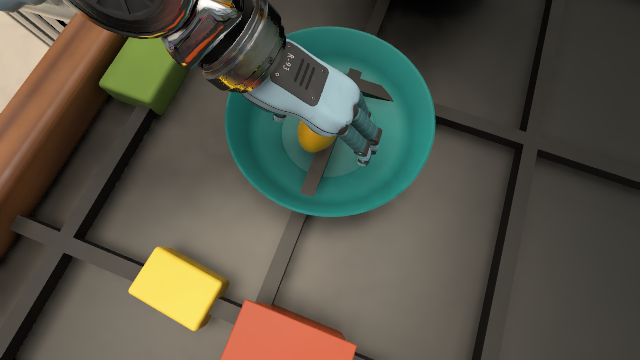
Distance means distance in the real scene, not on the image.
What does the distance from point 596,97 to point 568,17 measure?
0.127 meters

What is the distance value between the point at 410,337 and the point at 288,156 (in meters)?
0.234

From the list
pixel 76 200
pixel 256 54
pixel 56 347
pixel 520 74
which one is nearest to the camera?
pixel 256 54

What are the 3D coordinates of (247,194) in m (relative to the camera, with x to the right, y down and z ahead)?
(-0.084, 0.017, 0.335)

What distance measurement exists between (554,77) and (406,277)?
0.329 meters

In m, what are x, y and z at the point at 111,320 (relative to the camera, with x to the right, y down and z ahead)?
(-0.216, 0.145, 0.299)

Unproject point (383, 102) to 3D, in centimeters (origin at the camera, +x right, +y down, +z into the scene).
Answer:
(7.7, -9.4, 35.1)

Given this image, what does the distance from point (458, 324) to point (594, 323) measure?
14.1 centimetres

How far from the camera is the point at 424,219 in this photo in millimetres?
328

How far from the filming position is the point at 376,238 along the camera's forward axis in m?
0.322

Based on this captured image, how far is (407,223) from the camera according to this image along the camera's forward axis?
0.327 meters

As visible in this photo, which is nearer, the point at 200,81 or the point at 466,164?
the point at 466,164

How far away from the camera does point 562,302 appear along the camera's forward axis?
30.5cm

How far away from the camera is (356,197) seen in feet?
1.020

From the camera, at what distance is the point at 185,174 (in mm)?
342

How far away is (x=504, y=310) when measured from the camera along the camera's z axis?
284 mm

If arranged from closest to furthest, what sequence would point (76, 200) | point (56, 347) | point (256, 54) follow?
1. point (256, 54)
2. point (56, 347)
3. point (76, 200)

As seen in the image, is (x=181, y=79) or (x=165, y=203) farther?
(x=181, y=79)

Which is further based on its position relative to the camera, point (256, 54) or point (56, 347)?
point (56, 347)

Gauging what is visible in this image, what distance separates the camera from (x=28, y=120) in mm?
305

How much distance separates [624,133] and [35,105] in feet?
2.245

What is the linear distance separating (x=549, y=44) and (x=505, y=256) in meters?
0.281

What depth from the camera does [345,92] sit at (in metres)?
0.229
